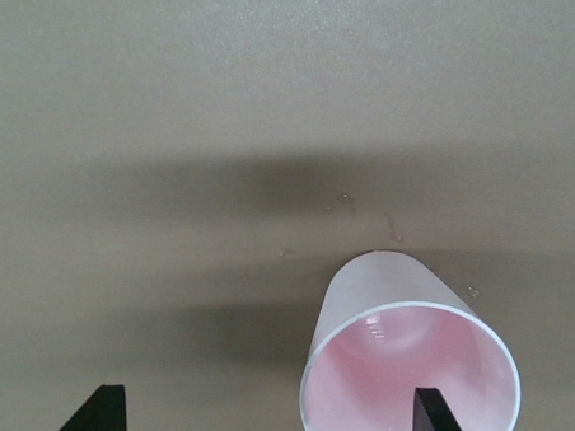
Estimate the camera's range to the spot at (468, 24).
21.1 cm
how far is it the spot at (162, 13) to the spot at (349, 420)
19.1 cm
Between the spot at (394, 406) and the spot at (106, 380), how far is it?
15.1 cm
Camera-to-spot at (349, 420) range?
20.1 cm
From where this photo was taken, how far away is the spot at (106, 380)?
26.3 cm
